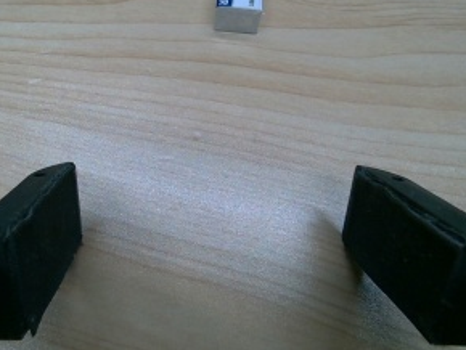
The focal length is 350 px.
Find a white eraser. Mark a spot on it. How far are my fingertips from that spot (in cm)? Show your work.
Where the fingertips would meet: at (210, 193), depth ≈ 11.2 cm
White eraser: at (246, 8), depth ≈ 13.0 cm
Ahead = object depth - fingertip depth = 13.0 - 11.2 = 1.8 cm
Right of the fingertips ≈ 1.5 cm
Down from the fingertips ≈ -6.8 cm
Total distance = √(ahead² + right² + down²) = √(1.8² + 1.5² + (-6.8)²) = 7.2 cm
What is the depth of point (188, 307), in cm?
9.3
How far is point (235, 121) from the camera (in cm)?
12.1
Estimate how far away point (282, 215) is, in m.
0.105
